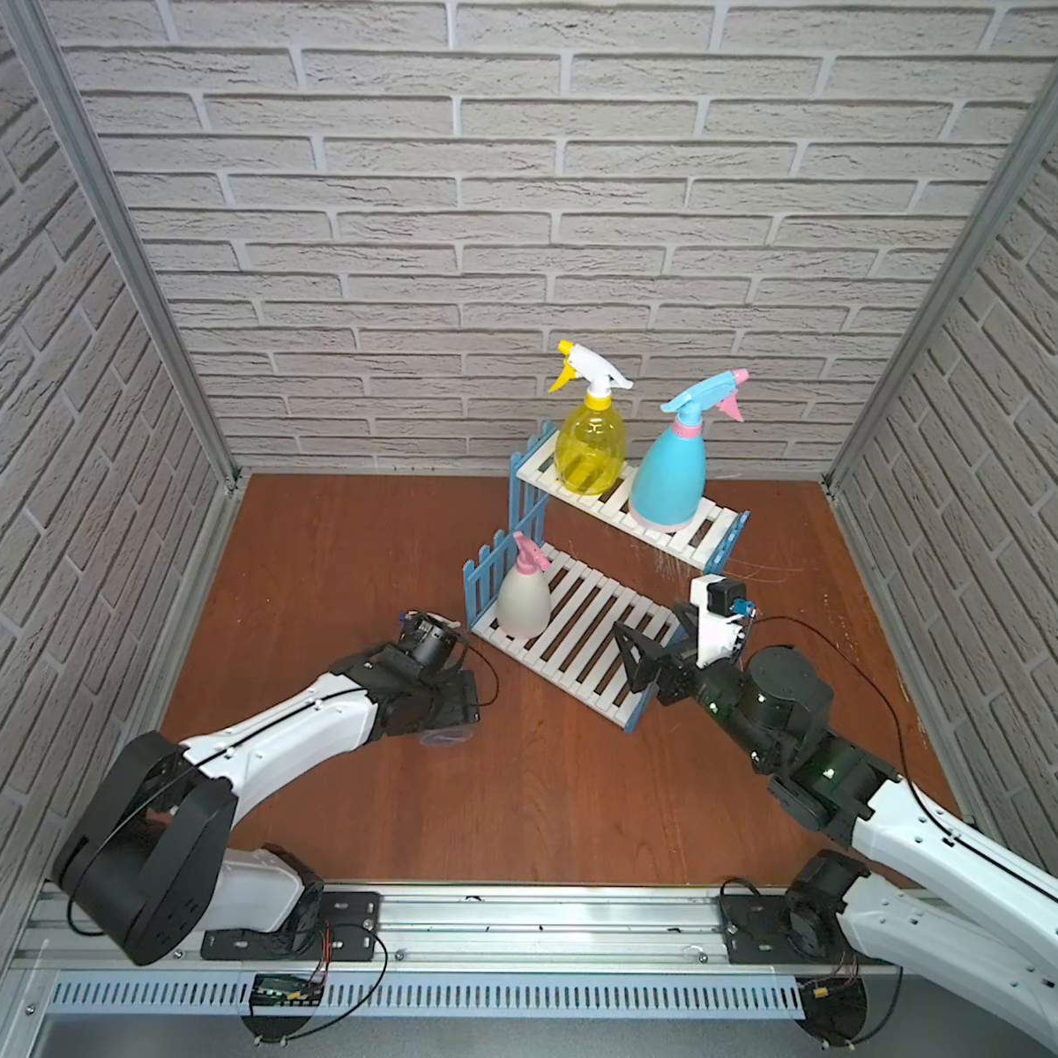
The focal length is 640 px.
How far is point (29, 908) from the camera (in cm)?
76.0
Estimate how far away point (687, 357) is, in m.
1.074
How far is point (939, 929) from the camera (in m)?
0.572
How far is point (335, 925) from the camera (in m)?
0.754
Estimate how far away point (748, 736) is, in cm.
61.9
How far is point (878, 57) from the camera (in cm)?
74.9
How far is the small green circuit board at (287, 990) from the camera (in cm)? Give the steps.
Real size ≈ 8.6 cm
Edges: (251, 990), (323, 990)
Size in the image = 323 − 251 = 72 px
Distance from the camera = focal length × real size / size in the image = 640 × 8.6 / 72 = 76.4 cm
